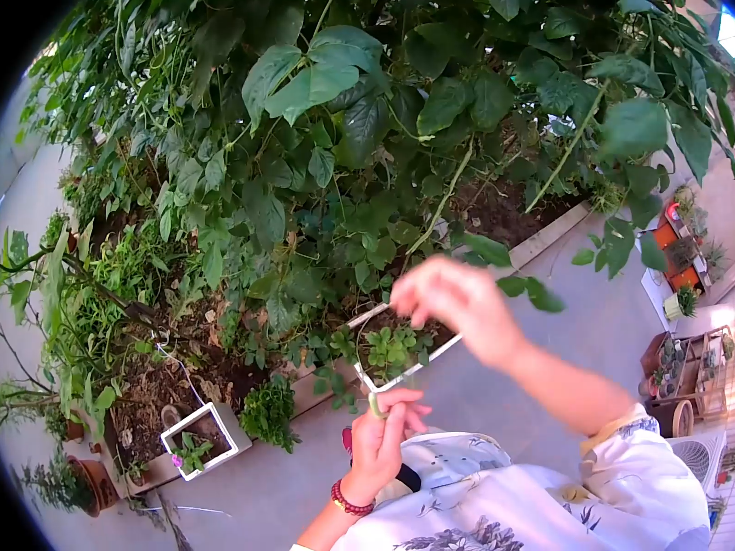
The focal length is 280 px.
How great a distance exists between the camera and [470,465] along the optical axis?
36.2 centimetres

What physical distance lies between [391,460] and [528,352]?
0.187 meters

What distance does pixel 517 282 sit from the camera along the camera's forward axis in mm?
463

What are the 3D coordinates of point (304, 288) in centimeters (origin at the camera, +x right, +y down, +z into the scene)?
(-16.8, 3.4, 73.8)

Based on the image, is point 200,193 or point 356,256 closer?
point 200,193

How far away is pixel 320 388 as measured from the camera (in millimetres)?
1143

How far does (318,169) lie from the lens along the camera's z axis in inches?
15.09

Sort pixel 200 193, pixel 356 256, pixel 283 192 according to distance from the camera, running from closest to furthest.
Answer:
1. pixel 200 193
2. pixel 283 192
3. pixel 356 256

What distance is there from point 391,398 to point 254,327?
1.222 metres

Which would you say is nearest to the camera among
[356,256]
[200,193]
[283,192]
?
[200,193]

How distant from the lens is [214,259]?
0.457m

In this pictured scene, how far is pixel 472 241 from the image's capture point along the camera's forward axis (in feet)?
1.563

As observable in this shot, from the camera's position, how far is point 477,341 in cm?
23.6

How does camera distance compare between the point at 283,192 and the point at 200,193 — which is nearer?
the point at 200,193

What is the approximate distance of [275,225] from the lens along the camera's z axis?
1.363ft

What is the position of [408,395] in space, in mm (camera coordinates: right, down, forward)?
(43, 132, 288)

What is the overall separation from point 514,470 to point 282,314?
620 millimetres

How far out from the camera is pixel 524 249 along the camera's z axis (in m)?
1.576

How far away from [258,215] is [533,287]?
0.478m

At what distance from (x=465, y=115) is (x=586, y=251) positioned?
28.8 cm

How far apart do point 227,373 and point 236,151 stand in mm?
1208

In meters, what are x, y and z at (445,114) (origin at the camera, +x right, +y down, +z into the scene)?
(0.090, -0.201, 0.298)
